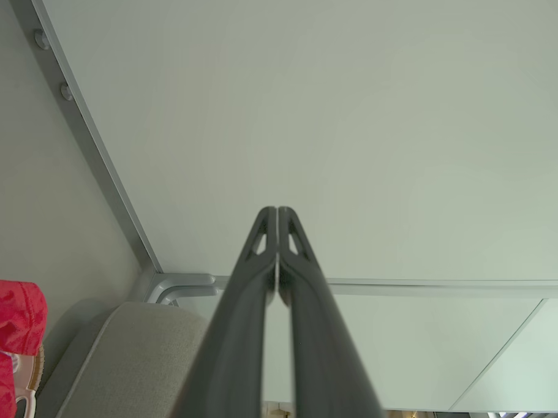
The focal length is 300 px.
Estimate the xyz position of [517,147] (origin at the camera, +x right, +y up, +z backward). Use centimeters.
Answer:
(45.6, 11.8, -56.4)

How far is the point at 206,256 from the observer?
2.851ft

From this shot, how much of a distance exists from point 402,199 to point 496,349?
0.793m

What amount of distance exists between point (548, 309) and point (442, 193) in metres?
0.592

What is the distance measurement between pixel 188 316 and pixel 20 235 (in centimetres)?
35.7

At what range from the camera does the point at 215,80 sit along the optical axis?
1.773 ft

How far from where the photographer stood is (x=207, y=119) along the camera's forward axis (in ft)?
1.942

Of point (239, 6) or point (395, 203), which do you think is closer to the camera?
point (239, 6)

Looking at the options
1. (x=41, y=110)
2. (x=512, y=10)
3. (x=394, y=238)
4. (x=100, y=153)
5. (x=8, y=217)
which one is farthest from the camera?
(x=394, y=238)

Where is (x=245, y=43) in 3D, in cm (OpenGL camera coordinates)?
(-5.5, 28.5, -49.6)

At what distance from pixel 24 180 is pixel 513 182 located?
966 millimetres

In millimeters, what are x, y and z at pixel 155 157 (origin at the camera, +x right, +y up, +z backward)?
(-277, 117, -658)

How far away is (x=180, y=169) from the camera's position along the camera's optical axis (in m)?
0.674

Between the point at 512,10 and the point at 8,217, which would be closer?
the point at 512,10

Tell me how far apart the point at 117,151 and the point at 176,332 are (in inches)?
16.31

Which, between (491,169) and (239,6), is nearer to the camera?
(239,6)

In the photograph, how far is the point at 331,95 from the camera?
0.541 meters

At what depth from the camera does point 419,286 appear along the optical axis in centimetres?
86.8

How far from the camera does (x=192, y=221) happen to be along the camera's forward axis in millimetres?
779

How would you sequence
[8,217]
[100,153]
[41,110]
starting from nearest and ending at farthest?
[8,217], [41,110], [100,153]

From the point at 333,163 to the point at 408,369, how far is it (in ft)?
3.279

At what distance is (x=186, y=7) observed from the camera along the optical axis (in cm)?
46.4

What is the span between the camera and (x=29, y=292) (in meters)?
0.342
